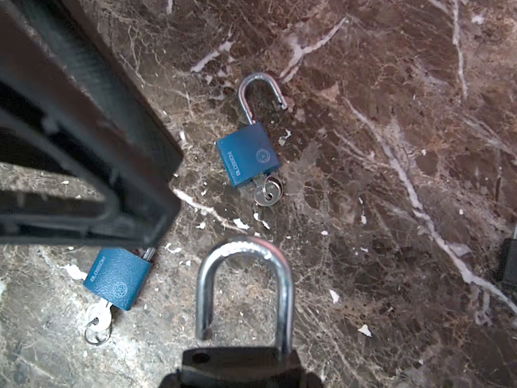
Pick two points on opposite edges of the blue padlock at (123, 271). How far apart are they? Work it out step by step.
Real size ≈ 3.6 cm
Opposite edges: (96, 258), (143, 281)
Size in the image = √((143 - 96)² + (281 - 258)²) = 52 px
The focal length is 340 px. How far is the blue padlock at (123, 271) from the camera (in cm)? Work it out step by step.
Distance = focal length × real size / size in the image = 340 × 3.6 / 52 = 23.5 cm
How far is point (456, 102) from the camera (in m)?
0.249
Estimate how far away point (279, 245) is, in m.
0.241
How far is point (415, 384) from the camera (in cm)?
21.8
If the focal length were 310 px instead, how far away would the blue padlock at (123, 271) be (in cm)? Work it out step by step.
Distance = focal length × real size / size in the image = 310 × 3.6 / 52 = 21.5 cm
